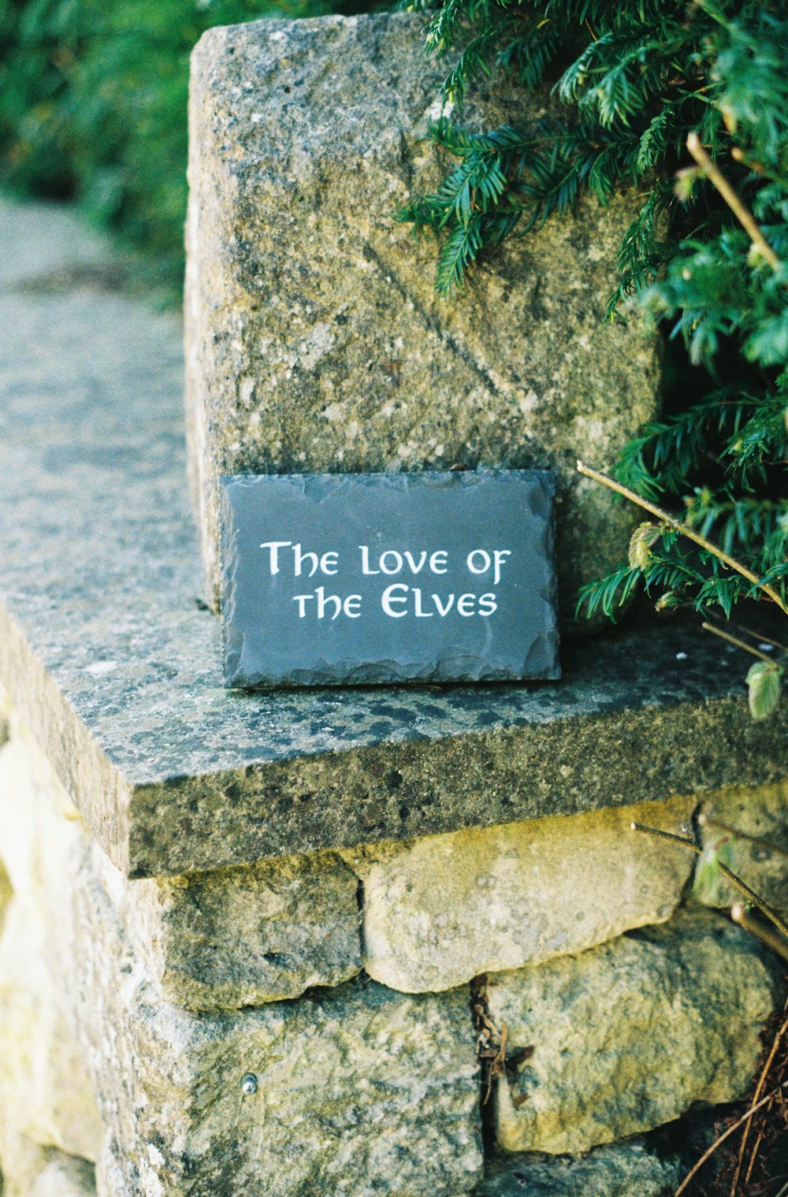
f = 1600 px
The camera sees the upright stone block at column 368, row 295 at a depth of 101.3 cm.
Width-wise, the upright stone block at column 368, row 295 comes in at 32.3 cm.
